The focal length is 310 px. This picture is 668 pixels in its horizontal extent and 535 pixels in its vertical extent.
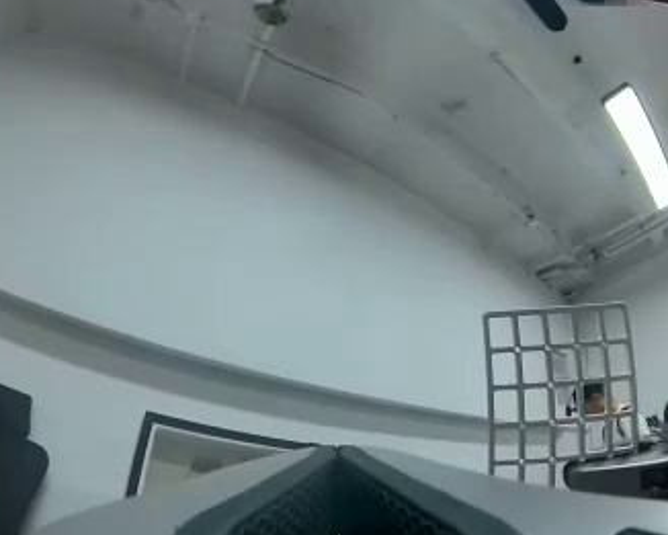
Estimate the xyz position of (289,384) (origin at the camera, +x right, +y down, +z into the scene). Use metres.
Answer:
(-0.199, 0.522, 1.314)

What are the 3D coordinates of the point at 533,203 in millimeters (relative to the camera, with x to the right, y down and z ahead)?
(1770, -592, 2461)

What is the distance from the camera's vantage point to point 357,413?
4.751ft

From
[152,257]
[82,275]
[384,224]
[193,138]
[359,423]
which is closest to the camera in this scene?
[82,275]

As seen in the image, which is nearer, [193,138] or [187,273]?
[187,273]

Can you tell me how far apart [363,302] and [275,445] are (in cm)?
104.0

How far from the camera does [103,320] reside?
40.60 inches

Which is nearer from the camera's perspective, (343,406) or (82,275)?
(82,275)

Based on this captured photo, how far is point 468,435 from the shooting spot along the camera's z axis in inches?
66.46

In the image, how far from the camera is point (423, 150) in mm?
2125

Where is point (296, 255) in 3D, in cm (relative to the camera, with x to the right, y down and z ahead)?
(-19.7, -6.5, 159.8)

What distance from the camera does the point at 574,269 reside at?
8.996 ft

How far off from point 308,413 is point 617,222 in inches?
129.73

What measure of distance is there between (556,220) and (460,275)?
1.338 m

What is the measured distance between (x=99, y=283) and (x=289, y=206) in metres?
1.037

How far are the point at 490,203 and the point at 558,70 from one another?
1122mm

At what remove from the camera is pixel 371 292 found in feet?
5.657

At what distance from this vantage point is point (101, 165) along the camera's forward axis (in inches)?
51.04

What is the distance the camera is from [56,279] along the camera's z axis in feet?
3.268

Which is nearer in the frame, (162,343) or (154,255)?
(162,343)

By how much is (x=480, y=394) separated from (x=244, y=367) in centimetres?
147.8

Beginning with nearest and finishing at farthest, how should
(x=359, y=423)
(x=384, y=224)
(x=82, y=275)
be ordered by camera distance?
(x=82, y=275)
(x=359, y=423)
(x=384, y=224)

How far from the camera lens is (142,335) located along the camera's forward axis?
42.64 inches
